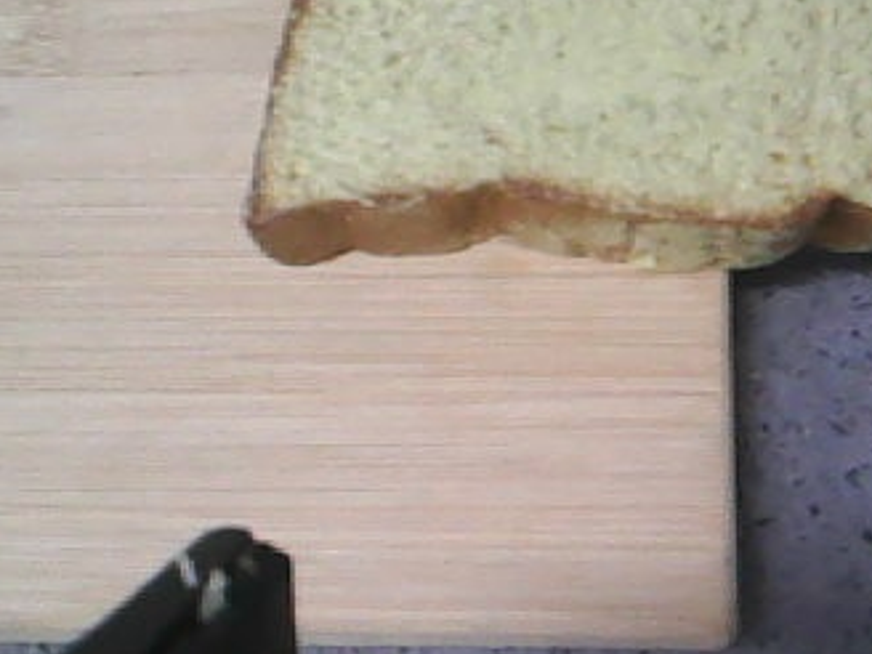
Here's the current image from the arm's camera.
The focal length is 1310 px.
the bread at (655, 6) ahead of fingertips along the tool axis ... 0.147 meters.
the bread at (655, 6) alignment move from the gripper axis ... 0.005 meters to the right, then 0.028 meters up.
